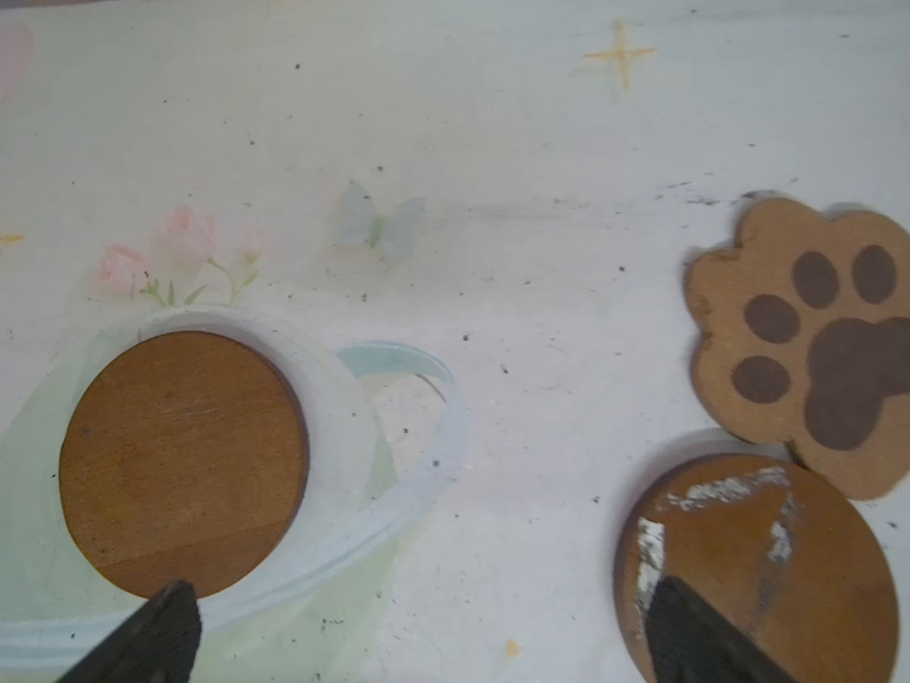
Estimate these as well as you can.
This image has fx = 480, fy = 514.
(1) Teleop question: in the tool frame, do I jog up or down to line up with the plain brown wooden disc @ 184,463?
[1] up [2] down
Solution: 2
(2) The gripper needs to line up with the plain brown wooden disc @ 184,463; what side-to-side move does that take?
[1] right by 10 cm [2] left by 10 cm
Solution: 2
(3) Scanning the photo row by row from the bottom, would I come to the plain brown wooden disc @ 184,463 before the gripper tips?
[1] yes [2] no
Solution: 2
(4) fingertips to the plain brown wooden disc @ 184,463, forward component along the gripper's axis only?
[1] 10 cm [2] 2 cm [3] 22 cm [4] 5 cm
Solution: 1
